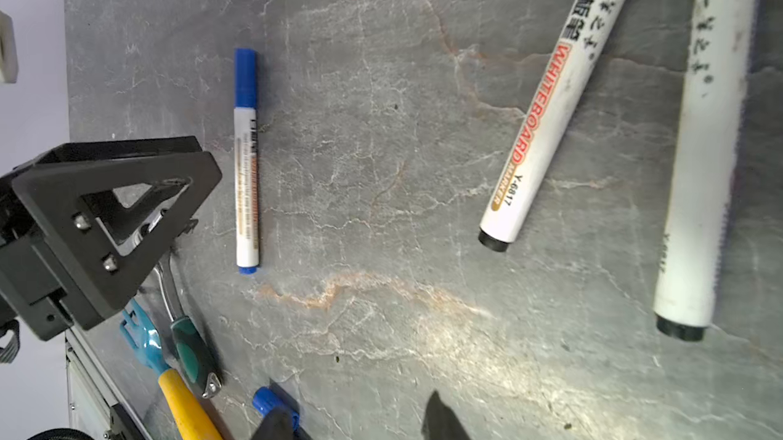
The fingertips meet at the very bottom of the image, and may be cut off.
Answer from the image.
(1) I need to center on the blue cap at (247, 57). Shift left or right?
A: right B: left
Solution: B
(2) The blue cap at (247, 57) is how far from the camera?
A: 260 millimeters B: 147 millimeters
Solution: A
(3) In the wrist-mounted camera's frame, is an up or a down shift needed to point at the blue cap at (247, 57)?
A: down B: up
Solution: B
